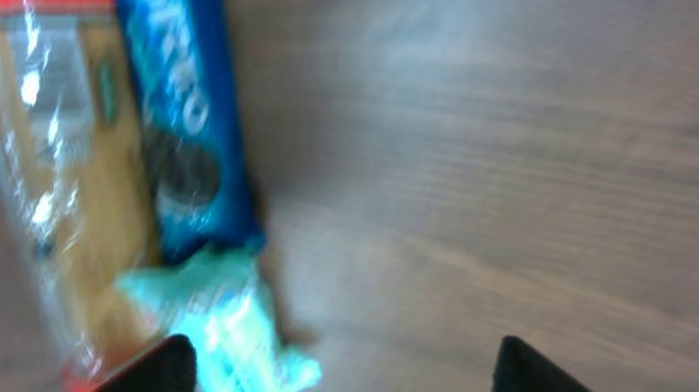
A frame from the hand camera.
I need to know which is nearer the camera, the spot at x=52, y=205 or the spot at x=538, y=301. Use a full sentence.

When the spot at x=52, y=205 and the spot at x=538, y=301 are compared by distance to the camera, the closer is the spot at x=52, y=205.

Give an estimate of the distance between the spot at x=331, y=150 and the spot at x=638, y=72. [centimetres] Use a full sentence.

A string stretched from the spot at x=331, y=150 to the spot at x=638, y=72 would measure 18.1 centimetres.

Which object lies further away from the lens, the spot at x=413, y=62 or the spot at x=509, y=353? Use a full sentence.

In terms of distance to the camera, between the spot at x=413, y=62 and the spot at x=509, y=353 the larger belongs to the spot at x=413, y=62.

